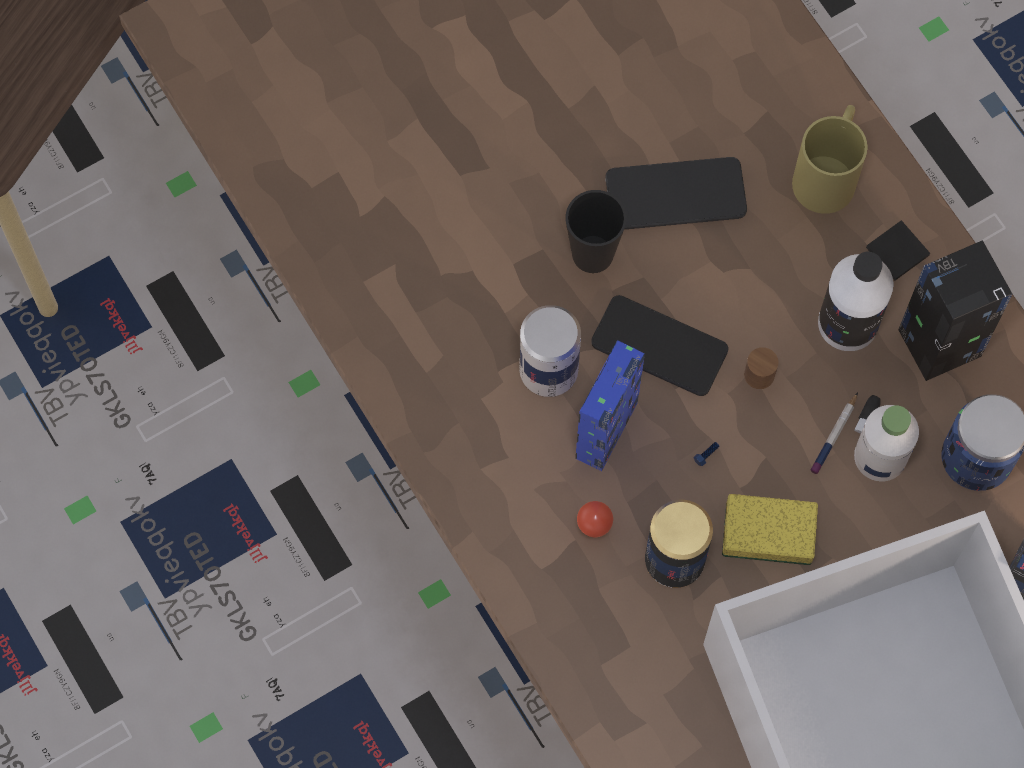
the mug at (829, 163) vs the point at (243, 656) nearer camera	the mug at (829, 163)
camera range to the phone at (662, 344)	3.0 metres
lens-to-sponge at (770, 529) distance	2.9 metres
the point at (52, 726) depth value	3.7 metres
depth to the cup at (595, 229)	3.0 metres
